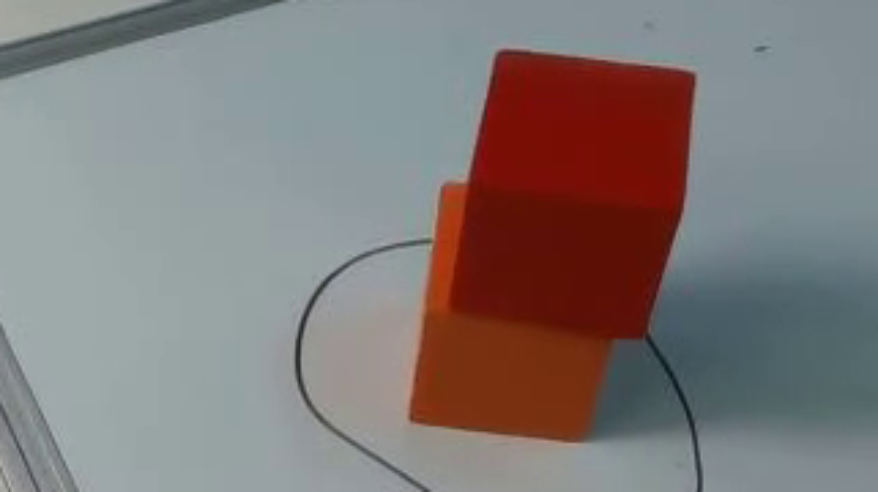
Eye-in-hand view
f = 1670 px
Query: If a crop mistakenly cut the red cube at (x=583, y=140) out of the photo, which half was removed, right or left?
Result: right
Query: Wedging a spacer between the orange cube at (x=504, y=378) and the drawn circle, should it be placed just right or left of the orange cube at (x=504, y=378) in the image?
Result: left
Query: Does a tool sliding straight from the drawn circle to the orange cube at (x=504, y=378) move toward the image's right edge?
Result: yes
